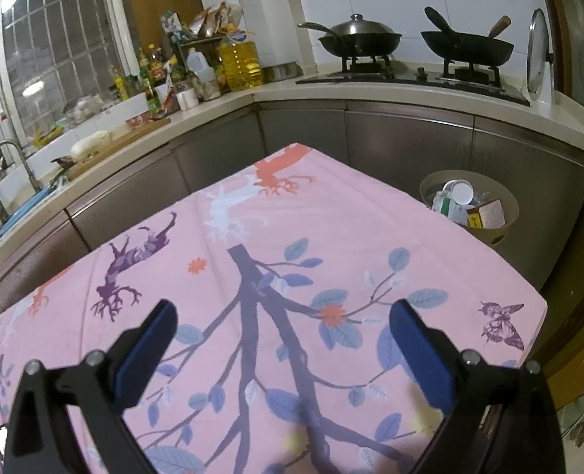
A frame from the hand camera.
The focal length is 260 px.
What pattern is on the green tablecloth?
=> The tablecloth is pink, with branches and leaves.
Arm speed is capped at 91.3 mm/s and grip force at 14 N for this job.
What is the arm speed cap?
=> The arm speed is capped at 91.3 mm/s.
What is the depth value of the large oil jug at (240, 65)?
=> about 38.7 in
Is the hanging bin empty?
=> No, it has trash in it.
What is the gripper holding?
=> The gripper isn't holding anything.
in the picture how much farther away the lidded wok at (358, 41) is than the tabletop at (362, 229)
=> about 12.1 in
